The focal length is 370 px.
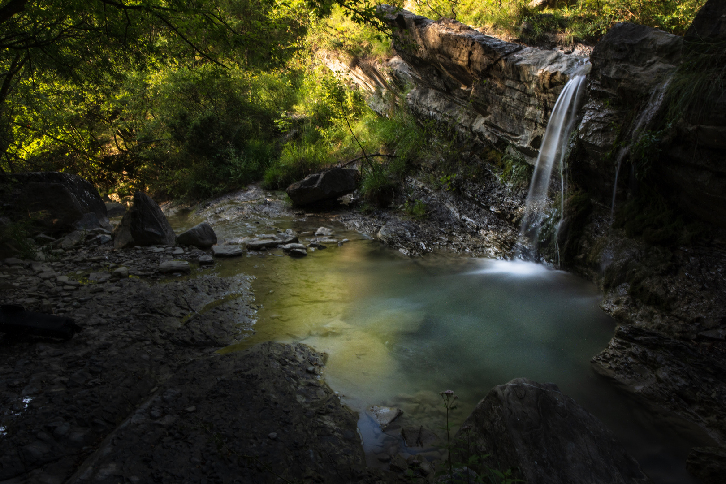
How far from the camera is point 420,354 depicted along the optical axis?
3555mm

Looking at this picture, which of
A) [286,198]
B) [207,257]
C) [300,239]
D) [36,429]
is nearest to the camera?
[36,429]

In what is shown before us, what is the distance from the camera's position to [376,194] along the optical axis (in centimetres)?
881

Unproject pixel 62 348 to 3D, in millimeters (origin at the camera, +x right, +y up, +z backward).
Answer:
(-2301, -814, -2797)

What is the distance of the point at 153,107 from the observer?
1214cm

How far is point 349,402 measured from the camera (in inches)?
111

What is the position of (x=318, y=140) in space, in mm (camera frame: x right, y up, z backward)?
(-1416, 3270, -11734)

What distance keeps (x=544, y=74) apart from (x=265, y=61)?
597cm

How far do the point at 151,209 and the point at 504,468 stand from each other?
629cm

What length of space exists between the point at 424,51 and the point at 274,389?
24.4 ft

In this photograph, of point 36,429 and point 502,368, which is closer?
point 36,429

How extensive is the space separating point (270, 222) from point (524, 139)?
5.53 m

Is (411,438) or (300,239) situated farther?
(300,239)

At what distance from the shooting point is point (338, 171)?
29.5ft

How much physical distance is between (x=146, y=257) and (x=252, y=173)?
6919 millimetres

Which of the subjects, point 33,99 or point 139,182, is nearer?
point 33,99

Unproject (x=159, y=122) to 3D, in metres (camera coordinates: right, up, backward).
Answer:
(-6.61, 3.88, -11.88)

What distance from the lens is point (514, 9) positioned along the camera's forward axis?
30.8 feet

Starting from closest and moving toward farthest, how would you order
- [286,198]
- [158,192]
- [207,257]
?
[207,257] < [286,198] < [158,192]

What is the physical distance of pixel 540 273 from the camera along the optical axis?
18.3 feet

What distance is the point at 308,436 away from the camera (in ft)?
7.34

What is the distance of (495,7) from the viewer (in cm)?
971

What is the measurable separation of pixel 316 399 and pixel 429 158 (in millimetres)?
7081
